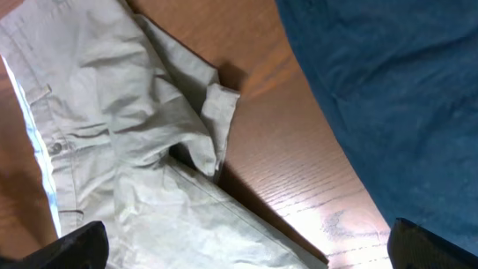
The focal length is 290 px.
### Check whether the cloth @ [123, 98] sits less than 28 inches away from the jaw tips.
(1) No
(2) Yes
(2)

